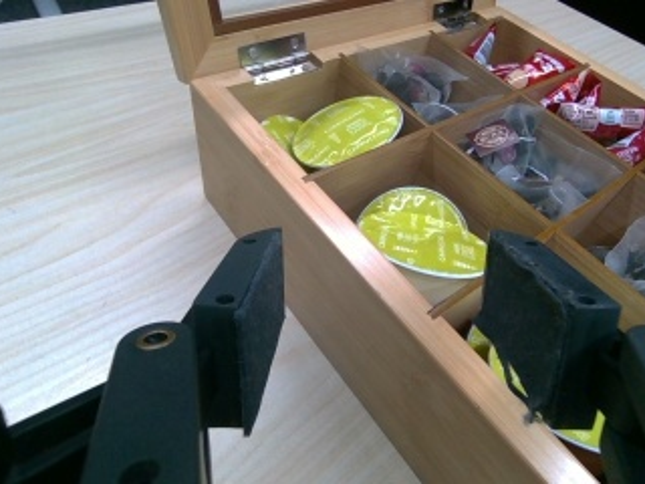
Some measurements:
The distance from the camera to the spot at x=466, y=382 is 12.2 centimeters.
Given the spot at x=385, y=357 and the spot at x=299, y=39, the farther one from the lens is the spot at x=299, y=39.
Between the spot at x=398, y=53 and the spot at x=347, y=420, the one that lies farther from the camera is the spot at x=398, y=53.
